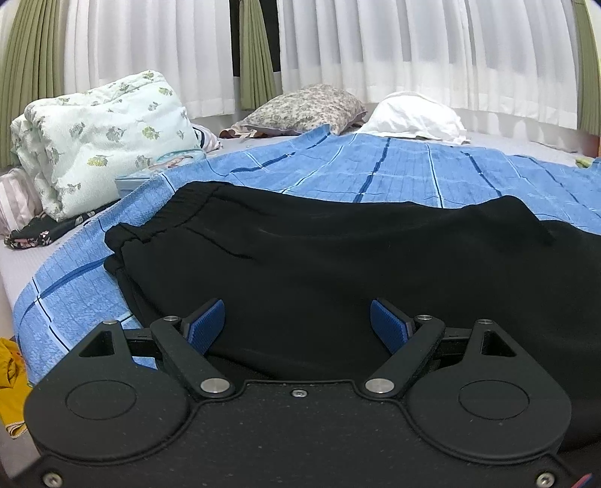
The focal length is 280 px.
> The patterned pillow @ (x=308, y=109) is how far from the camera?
1088 millimeters.
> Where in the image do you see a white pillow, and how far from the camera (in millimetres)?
(x=417, y=116), 964 millimeters
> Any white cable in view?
No.
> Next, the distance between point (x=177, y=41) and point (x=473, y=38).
1665 millimeters.
